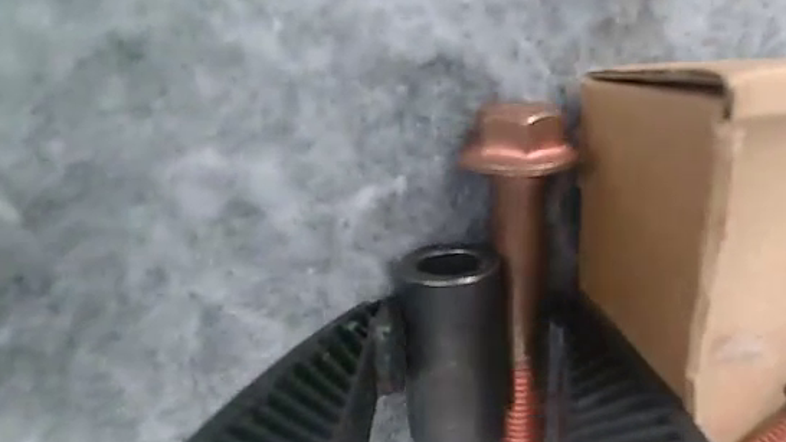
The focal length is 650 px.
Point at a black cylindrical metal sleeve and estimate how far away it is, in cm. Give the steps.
Pixel: (449, 285)
Opposite edges: (406, 353), (506, 346)
Span in pixels = sqrt((506 - 406)**2 + (353 - 346)**2) = 100 px
Actual span ~ 1.7 cm
Depth = focal length * actual span / span in pixels = 650 * 1.7 / 100 = 11.1 cm
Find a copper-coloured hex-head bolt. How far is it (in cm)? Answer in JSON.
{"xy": [517, 146], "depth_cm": 10.0}
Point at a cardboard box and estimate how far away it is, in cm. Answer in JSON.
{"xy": [747, 185], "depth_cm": 12.7}
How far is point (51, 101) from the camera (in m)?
0.10
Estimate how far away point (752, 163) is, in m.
0.13
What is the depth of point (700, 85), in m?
0.08
